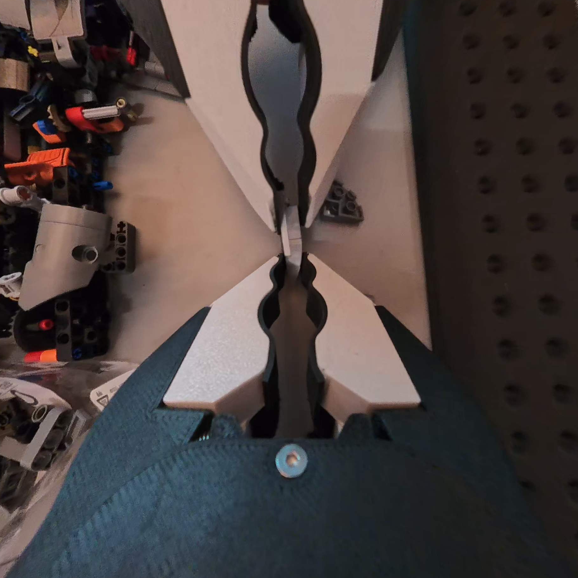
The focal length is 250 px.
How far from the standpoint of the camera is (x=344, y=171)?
0.520 ft

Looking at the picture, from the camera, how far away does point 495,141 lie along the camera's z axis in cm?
13.5

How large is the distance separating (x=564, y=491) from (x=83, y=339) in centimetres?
24.6

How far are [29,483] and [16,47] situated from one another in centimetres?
22.4

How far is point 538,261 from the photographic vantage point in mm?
129

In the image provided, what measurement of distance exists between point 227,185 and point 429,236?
12.7 centimetres

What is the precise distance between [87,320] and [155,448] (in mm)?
111

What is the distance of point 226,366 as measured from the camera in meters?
0.073

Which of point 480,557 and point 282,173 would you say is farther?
point 282,173

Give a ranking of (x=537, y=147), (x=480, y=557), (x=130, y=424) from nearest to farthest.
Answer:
(x=480, y=557) < (x=130, y=424) < (x=537, y=147)

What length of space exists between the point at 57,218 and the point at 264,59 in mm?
159

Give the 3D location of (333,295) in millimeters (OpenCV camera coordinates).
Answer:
(18, 2, 100)

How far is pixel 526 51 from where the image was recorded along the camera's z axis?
139 millimetres

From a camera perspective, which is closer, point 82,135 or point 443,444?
point 443,444

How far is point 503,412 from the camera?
124mm

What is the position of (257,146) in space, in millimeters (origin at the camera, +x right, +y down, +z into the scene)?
(-12, -54, 95)

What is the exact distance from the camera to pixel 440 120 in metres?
0.142

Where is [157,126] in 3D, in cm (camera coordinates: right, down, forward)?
(-8.5, -10.6, 16.5)

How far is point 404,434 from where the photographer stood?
57 mm

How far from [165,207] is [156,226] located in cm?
1.3

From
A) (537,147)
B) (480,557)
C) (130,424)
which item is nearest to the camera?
(480,557)

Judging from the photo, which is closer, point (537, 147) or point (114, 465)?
point (114, 465)

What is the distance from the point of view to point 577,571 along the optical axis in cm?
11.5
